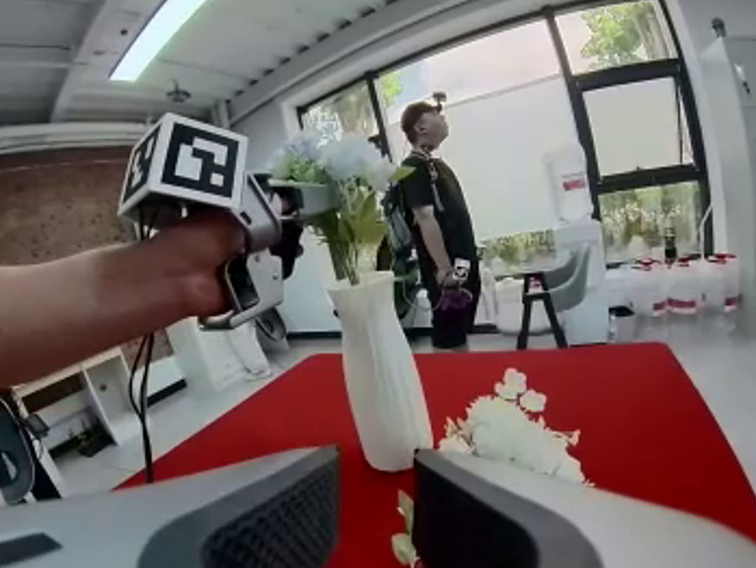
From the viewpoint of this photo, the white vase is 35.6cm away.
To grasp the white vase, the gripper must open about 8.2cm.
